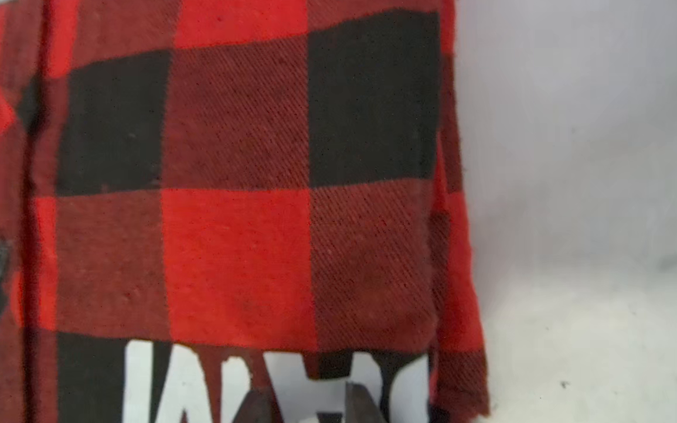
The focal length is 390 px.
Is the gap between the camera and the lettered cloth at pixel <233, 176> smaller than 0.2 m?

Yes.

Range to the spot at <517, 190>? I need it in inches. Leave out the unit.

5.0

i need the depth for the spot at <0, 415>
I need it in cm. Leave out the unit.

12.7

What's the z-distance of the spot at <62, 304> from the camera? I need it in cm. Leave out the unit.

12.2

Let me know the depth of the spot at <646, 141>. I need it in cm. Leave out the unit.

11.4

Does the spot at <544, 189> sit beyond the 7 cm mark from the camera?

Yes.

